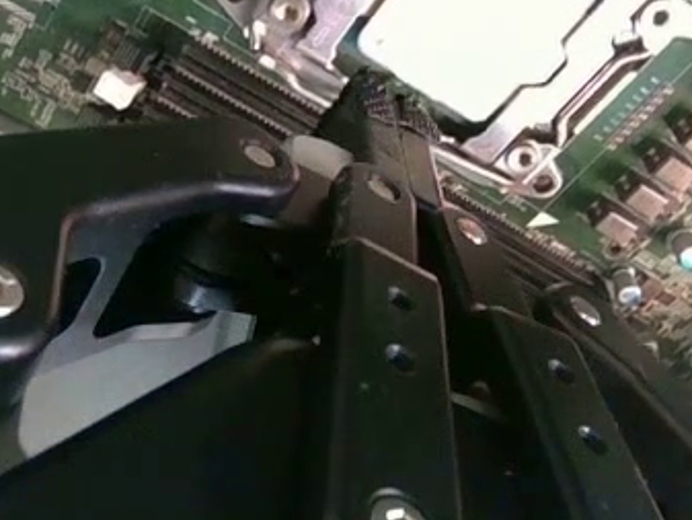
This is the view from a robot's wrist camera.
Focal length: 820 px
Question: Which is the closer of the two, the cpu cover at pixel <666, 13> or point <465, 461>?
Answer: point <465, 461>

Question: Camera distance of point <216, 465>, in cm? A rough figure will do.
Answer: 7 cm

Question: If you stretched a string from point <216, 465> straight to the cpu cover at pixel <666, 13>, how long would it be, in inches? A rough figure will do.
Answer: 6 in

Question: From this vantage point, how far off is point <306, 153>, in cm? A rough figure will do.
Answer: 13 cm

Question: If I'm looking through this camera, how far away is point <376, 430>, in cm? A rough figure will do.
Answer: 7 cm

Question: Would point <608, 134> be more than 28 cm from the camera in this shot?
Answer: no

